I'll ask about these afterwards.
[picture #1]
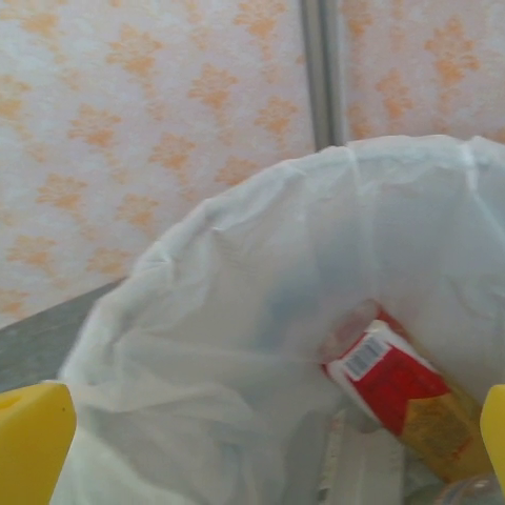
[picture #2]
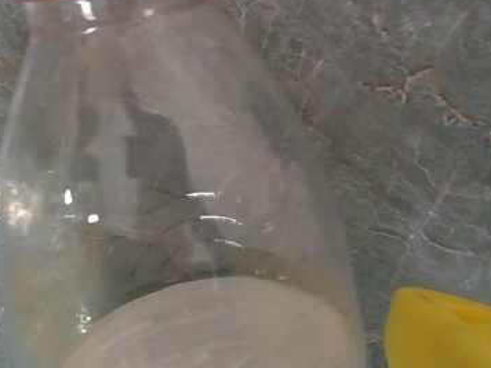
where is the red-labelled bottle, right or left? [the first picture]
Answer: right
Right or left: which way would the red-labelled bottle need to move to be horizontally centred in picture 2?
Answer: right
